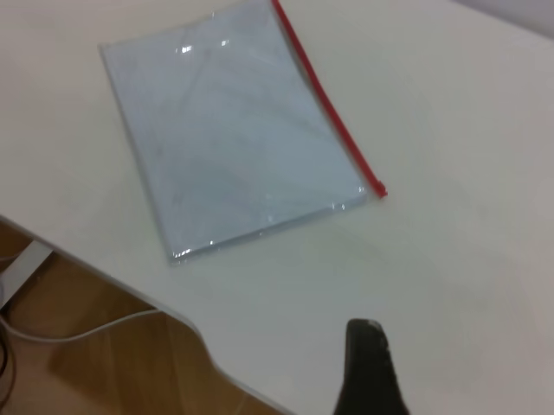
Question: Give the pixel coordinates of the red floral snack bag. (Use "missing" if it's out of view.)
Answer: missing

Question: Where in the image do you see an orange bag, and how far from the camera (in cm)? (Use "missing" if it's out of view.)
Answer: missing

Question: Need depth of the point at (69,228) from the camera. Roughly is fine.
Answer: 52 cm

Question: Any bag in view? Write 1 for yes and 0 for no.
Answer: 1

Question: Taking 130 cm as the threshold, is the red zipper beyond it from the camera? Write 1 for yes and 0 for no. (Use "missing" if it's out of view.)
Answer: 0

